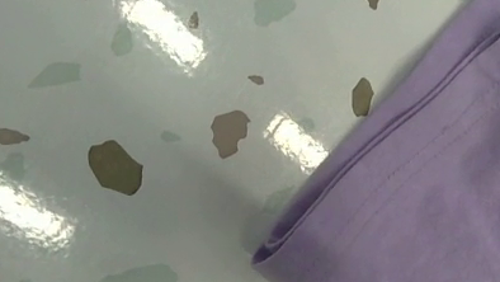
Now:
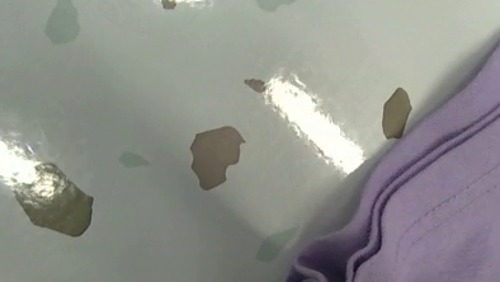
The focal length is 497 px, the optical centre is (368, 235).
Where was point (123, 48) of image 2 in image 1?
[163, 57]
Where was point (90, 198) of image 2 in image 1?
[141, 166]
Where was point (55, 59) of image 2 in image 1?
[116, 66]
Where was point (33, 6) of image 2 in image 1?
[103, 31]
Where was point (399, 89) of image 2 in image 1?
[362, 79]
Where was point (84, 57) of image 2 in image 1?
[136, 64]
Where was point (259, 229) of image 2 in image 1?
[264, 188]
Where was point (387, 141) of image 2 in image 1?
[357, 118]
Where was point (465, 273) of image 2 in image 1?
[427, 221]
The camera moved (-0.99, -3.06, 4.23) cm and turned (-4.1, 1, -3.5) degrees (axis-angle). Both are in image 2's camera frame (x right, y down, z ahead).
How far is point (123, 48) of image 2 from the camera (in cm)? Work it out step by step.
Match in image 1: (163, 57)
Lens distortion: small
With the camera's turn undone = (163, 57) rotated by (4.1, -1, 3.5) degrees = (159, 1)
Disparity in y = 1 - 48 = -47 px
Pixels from centre = 1 - 235 = -234 px
Depth = (focal length * move down - pixels from centre * move ahead) / disparity = (497 * (-3.06) - (-234) * 4.23) / (-47) = (-1520.82 - (-989.82)) / (-47) = -531 / (-47) = 11.3 cm
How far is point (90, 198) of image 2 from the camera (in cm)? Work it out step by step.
Match in image 1: (141, 166)
Lens distortion: small
With the camera's turn undone = (141, 166) rotated by (4.1, -1, 3.5) degrees = (133, 114)
Disparity in y = 114 - 198 = -84 px
Pixels from centre = 114 - 235 = -121 px
Depth = (focal length * move down - pixels from centre * move ahead) / disparity = (497 * (-3.06) - (-121) * 4.23) / (-84) = (-1520.82 - (-511.83)) / (-84) = -1008.99 / (-84) = 12.0 cm
